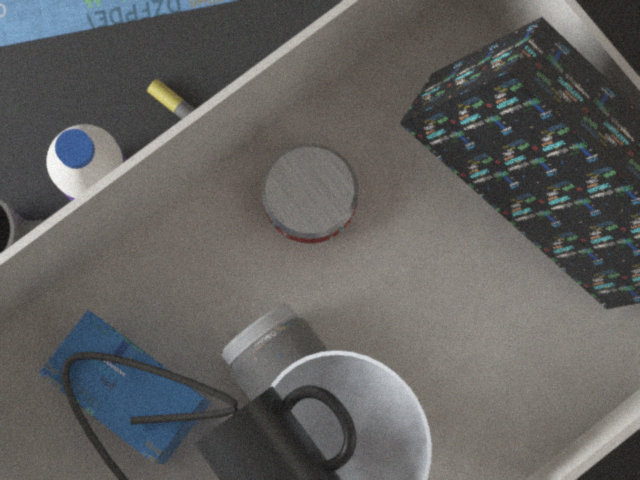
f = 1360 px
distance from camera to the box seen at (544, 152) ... 104.0 centimeters
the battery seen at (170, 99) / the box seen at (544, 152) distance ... 36.1 centimeters
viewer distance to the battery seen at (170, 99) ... 122.3 centimeters
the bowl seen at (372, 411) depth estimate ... 108.7 centimeters
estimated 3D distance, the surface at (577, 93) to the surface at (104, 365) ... 44.0 centimeters
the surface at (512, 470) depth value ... 117.8 centimeters
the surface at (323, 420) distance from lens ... 110.2 centimeters
